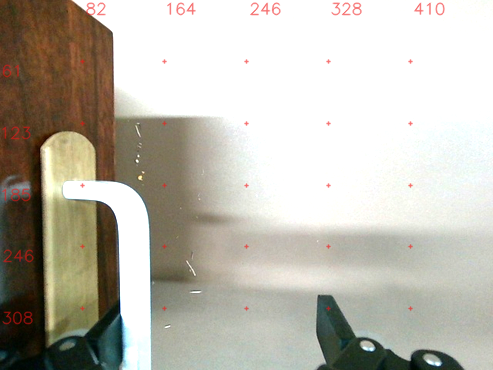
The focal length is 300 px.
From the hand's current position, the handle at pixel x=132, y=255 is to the left.
